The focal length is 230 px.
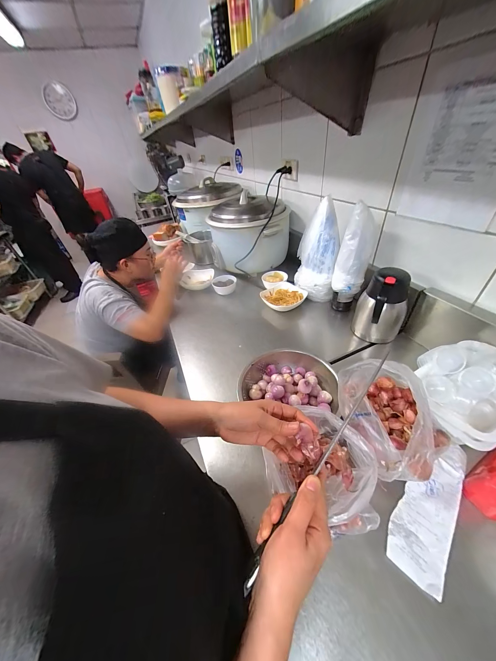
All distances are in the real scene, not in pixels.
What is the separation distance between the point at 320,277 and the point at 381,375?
0.431m

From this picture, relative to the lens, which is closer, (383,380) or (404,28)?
(383,380)

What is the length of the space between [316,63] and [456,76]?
0.955 feet

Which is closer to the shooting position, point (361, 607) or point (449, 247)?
point (361, 607)

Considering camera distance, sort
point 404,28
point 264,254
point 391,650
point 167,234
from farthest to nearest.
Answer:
point 167,234
point 264,254
point 404,28
point 391,650

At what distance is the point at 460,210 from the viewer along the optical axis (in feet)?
1.725

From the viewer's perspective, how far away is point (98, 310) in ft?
2.768

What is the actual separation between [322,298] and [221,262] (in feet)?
1.719

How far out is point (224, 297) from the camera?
0.985 m

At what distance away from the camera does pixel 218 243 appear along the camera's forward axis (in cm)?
103.1

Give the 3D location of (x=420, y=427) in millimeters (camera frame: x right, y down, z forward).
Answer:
(257, 145, 337)

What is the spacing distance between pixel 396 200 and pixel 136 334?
3.168 feet

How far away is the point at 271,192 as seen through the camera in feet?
3.910

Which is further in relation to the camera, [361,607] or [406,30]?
[406,30]

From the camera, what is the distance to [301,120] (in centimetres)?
92.9

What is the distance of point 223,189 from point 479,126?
44.19 inches

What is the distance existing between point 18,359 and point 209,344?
576 mm

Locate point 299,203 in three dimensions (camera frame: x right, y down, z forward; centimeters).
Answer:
(24.3, -60.3, 106.8)

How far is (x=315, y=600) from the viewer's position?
0.327 metres

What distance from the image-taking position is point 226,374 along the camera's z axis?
65.1cm

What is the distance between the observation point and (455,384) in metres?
0.446

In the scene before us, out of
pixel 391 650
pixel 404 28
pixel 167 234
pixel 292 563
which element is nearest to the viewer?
pixel 292 563

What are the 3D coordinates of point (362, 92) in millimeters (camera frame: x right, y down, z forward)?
(328, -682, 647)
